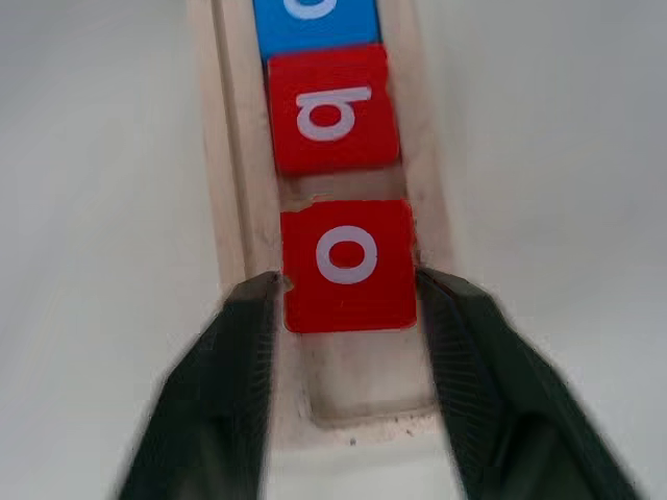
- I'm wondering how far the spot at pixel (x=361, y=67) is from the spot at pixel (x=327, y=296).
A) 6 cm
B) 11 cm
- A) 6 cm
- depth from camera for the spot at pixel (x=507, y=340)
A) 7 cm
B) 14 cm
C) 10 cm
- A) 7 cm
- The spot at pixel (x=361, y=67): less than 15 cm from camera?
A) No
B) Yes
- B) Yes
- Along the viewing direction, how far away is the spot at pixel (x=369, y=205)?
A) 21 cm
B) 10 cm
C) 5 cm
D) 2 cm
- B) 10 cm
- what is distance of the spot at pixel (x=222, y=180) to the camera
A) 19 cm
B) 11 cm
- B) 11 cm
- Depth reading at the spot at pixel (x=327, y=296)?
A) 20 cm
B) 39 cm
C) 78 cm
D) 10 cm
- D) 10 cm
